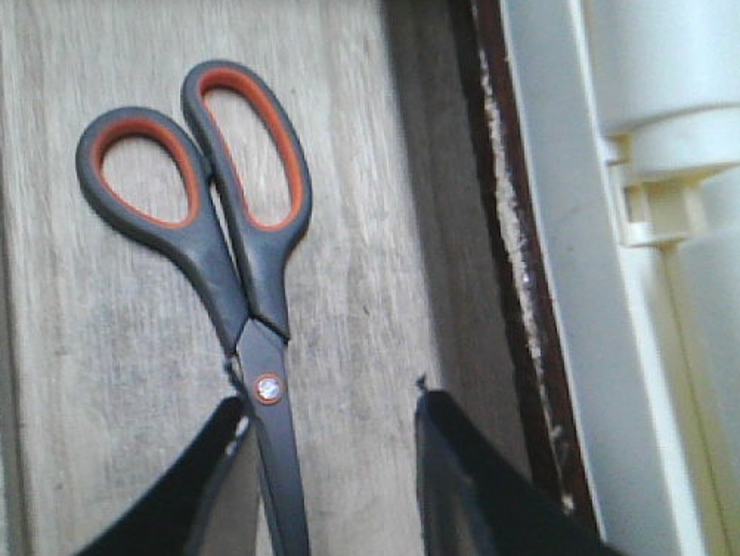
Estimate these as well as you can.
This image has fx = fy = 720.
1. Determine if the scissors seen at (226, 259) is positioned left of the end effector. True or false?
true
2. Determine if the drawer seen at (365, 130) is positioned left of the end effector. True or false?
false
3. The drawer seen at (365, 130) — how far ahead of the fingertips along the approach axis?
182 mm
